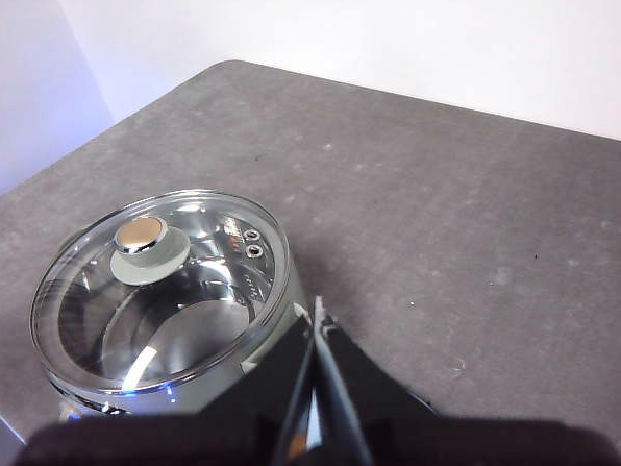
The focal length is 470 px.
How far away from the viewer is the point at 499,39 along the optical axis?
723 mm

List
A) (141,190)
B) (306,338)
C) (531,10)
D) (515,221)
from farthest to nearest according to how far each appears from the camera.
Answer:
(141,190), (531,10), (515,221), (306,338)

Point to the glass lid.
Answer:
[99, 318]

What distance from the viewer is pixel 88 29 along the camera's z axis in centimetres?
137.8

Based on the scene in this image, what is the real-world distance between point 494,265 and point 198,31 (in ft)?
2.93

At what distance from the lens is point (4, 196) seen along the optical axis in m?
0.80

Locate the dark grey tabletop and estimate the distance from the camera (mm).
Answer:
(473,225), 619 mm

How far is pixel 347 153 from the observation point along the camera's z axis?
0.77 meters

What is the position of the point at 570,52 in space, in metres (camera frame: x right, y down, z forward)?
(0.373, -0.259, 0.674)

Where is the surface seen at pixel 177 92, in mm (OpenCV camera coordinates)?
(-283, -300, 1007)

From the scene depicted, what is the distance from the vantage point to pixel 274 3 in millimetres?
933

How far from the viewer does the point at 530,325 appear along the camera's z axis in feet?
1.65

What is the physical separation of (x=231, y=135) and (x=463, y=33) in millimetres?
424

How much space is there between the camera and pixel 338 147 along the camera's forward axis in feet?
2.58

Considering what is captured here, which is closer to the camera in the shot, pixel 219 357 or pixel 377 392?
pixel 377 392

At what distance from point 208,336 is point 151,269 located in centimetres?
15.5

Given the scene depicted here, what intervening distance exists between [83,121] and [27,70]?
227 mm

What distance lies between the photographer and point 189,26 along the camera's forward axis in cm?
111.8

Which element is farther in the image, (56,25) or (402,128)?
(56,25)
